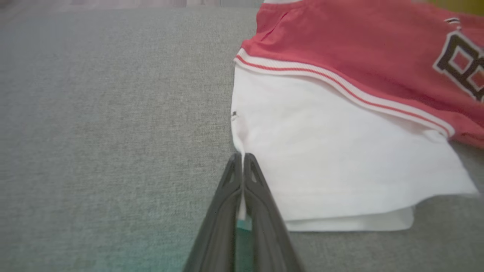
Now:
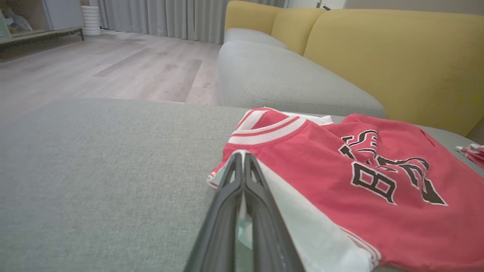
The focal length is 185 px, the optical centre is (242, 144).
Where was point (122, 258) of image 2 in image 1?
[111, 210]
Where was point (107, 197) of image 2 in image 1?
[80, 127]
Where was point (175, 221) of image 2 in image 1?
[183, 154]
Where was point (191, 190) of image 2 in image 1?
[201, 111]
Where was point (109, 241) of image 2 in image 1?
[89, 188]
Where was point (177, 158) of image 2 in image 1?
[175, 69]
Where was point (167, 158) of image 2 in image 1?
[160, 71]
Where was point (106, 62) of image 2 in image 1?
out of view
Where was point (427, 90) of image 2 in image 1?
out of view
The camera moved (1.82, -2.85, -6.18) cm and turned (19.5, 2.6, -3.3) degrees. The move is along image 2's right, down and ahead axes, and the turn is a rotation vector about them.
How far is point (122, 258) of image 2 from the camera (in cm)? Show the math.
In image 1: (111, 210)
Lens distortion: small
Corrected for the turn = (111, 210) rotated by (-19.5, -2.6, 3.3) degrees = (62, 288)
Parallax in x = 62 - 122 = -60 px
Pixels from centre = 62 - 242 = -180 px
Depth = (focal length * move right - pixels from centre * move ahead) / parallax = (185 * 1.82 - (-180) * (-6.18)) / (-60) = (336.7 - 1112.4) / (-60) = -775.7 / (-60) = 12.9 cm
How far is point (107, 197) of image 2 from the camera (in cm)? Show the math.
In image 1: (80, 127)
Lens distortion: too large to triangulate
Depth ~ 16.9 cm
